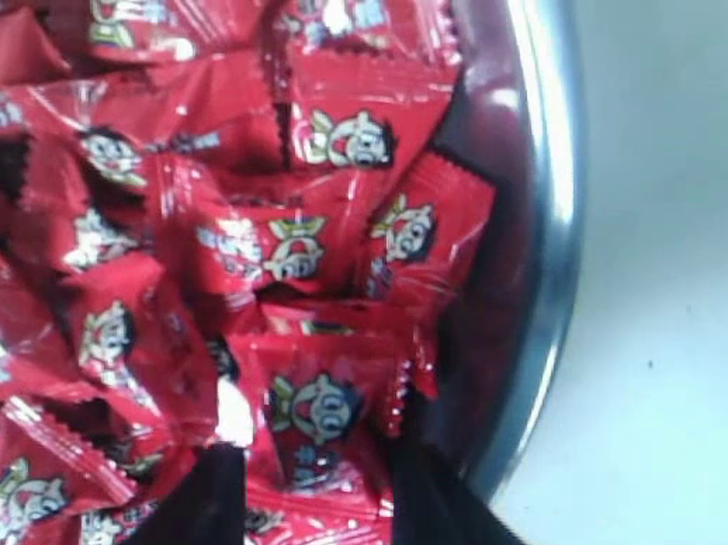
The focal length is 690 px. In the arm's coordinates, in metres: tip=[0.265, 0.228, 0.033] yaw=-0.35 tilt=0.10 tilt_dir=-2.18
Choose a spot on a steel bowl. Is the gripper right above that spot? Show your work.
Steel bowl: pixel (512, 122)
Where the gripper would land: (322, 461)
Gap right in the image ≈ 0.029 m
Gap up in the image ≈ 0.060 m
Image right, in the arm's axes = (cos(yaw), sin(yaw)) = (cos(-0.35), sin(-0.35)) = (0.939, -0.343)
Image up, in the arm's axes = (-sin(yaw), cos(yaw)) = (0.343, 0.939)
Move = gap right × image right + gap up × image up = 0.029 × (0.939, -0.343) + 0.060 × (0.343, 0.939) = (0.048, 0.046) m
Target = tip + move = (0.265, 0.228) + (0.048, 0.046) = (0.313, 0.274) m
Distance to move = √(0.048² + 0.046²) = 0.066 m
Lined up (within 0.02 m)? 0.066 ≥ 0.02, so no
